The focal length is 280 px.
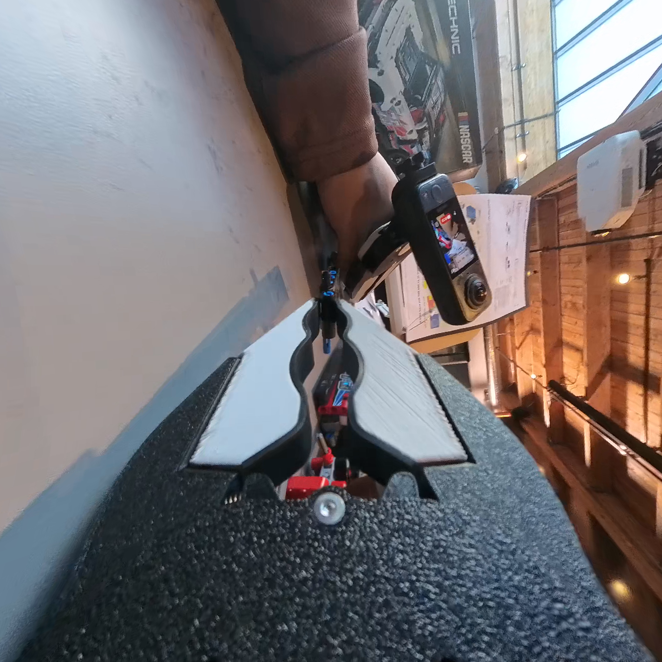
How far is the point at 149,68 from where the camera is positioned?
0.315 ft

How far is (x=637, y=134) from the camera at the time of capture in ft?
7.413

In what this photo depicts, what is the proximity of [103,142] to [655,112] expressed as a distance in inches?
150.94

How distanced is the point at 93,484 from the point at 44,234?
57 mm

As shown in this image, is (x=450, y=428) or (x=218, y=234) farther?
(x=218, y=234)

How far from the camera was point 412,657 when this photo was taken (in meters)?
0.037

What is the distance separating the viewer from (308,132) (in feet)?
0.602

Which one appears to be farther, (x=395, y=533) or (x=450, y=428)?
(x=450, y=428)

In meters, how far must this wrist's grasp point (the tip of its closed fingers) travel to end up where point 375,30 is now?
0.711

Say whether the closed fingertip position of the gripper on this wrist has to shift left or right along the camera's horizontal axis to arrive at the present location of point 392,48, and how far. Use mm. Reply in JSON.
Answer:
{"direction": "right", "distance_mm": 122}

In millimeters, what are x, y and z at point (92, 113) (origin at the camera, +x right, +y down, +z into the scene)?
(-64, -58, 75)

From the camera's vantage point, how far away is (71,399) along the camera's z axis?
62 millimetres

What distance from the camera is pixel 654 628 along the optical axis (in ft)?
9.192

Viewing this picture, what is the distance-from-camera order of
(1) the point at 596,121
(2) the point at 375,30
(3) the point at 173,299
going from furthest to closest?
(1) the point at 596,121 > (2) the point at 375,30 > (3) the point at 173,299

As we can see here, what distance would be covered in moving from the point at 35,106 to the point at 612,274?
5.301 meters

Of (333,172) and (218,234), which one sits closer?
(218,234)

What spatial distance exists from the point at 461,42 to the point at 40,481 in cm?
79.9

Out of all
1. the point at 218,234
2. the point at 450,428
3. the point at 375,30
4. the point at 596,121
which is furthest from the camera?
the point at 596,121

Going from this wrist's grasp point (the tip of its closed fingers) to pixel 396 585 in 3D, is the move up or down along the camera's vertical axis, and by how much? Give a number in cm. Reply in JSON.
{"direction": "down", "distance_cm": 5.3}

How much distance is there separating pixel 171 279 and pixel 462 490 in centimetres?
10.3

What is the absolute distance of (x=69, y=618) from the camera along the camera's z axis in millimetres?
42

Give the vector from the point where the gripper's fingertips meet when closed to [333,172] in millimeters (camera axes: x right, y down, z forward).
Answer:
(2, -104, 54)

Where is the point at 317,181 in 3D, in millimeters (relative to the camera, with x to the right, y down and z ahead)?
(-11, -121, 224)

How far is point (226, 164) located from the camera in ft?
0.445

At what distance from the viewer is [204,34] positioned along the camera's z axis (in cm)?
13.2

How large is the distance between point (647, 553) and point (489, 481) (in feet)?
18.671

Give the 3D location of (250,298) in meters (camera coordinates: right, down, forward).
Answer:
(-0.041, -0.017, 0.141)
